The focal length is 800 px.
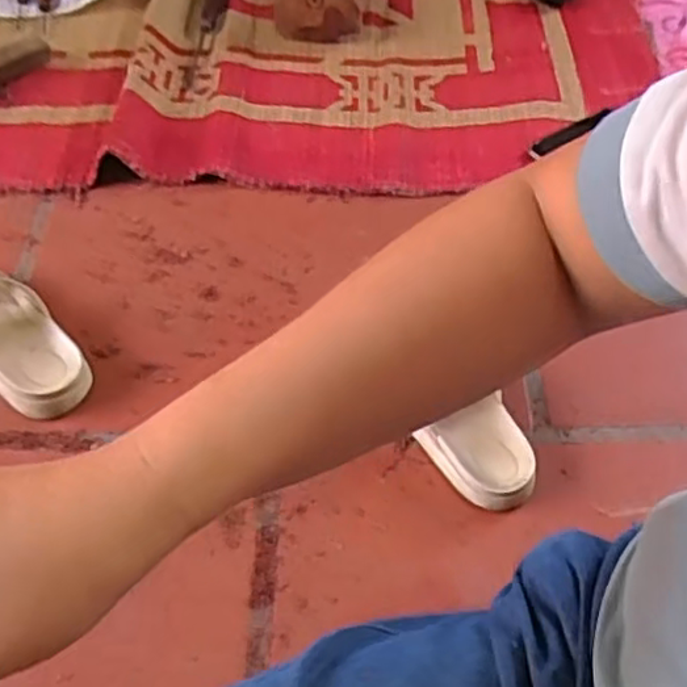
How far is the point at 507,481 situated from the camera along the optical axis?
65.3 centimetres

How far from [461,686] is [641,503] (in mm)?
347

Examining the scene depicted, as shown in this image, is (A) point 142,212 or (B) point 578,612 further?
(A) point 142,212

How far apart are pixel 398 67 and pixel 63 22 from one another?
0.44 meters

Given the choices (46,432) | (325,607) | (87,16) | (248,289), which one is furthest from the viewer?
(87,16)

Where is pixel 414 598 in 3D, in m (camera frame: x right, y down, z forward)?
(0.056, 0.201, 0.619)

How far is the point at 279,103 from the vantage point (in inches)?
40.51

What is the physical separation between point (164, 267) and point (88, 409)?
0.603 feet

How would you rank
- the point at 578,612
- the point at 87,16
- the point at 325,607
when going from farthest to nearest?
the point at 87,16 → the point at 325,607 → the point at 578,612

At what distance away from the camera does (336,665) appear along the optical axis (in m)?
0.41

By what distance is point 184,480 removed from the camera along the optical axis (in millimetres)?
258

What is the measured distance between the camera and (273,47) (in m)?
1.11

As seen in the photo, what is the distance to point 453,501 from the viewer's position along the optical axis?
26.21 inches

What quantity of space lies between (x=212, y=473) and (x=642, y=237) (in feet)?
0.55

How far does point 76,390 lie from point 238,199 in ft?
0.99

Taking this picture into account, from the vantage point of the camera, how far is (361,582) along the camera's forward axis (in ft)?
2.06

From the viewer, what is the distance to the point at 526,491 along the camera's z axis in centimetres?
65.6

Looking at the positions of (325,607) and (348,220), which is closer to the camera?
(325,607)

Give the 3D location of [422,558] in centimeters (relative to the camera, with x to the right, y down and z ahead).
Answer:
(6.4, 17.5, 63.8)

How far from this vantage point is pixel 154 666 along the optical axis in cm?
58.4

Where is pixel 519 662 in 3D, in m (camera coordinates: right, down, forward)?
(0.089, 0.161, 0.390)

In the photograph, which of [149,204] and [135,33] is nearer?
[149,204]

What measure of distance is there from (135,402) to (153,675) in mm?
244
